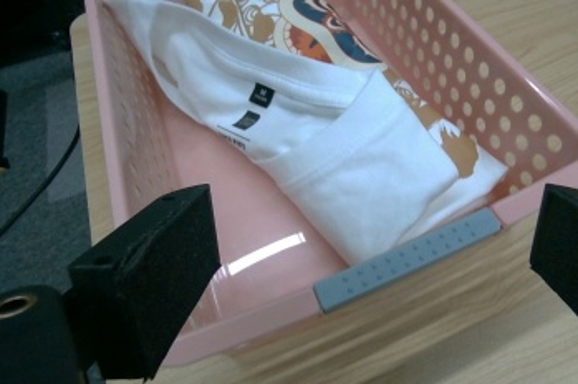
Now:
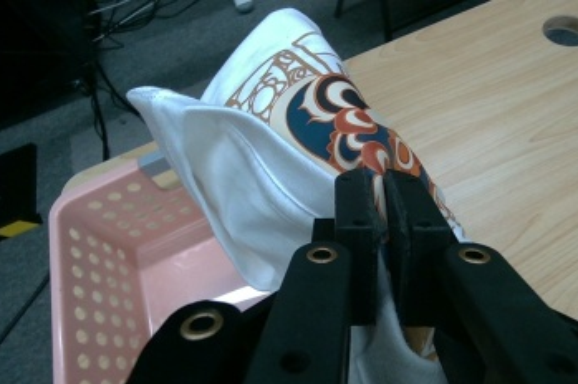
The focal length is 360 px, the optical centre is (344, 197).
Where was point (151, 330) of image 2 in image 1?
[168, 121]
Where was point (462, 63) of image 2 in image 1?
out of view
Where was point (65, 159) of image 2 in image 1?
[38, 108]
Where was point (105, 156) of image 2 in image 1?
hidden
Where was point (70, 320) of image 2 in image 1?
[106, 43]
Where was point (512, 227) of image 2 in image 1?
[511, 54]
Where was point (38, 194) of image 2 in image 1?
[7, 140]
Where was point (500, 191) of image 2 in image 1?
[499, 30]
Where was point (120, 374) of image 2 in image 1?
[146, 119]
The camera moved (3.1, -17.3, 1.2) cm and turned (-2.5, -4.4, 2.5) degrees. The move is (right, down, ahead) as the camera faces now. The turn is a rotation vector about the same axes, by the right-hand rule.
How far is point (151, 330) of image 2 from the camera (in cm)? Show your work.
Match in image 1: (168, 121)
Lens distortion: small
Corrected for the turn = (168, 121) rotated by (2.5, 4.4, -2.5) degrees = (196, 114)
Disparity in y = 114 - 330 = -216 px
Pixels from centre = 114 - 197 = -83 px
Depth = (focal length · move down - pixels from centre · move ahead) / disparity = (360 · (-17.3) - (-83) · 1.2) / (-216) = (-6228 - (-99.6)) / (-216) = -6128.4 / (-216) = 28.4 cm
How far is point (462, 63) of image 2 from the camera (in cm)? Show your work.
Match in image 1: out of view, so can't triangulate
Depth ≈ 37.4 cm
